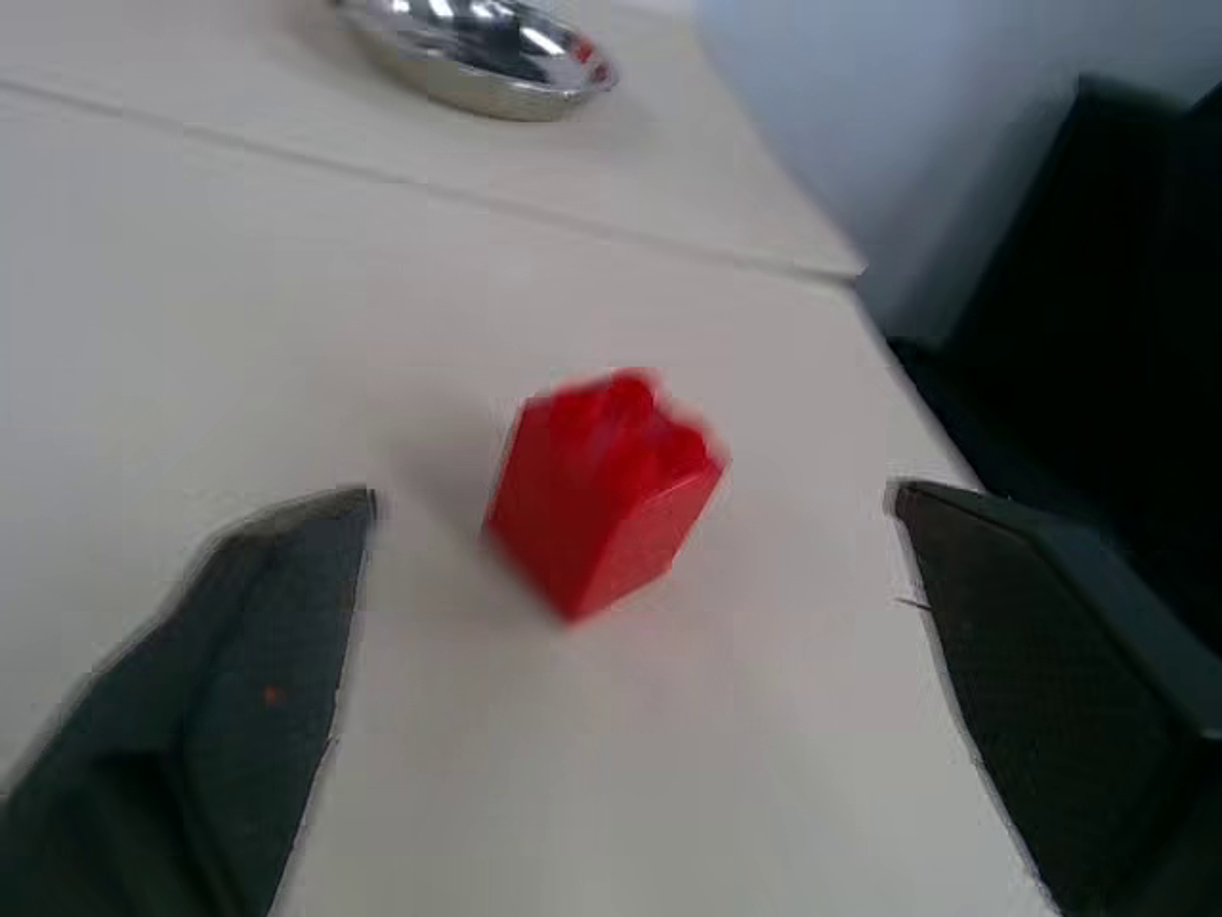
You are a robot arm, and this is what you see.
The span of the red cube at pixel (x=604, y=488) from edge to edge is 5.0 cm.
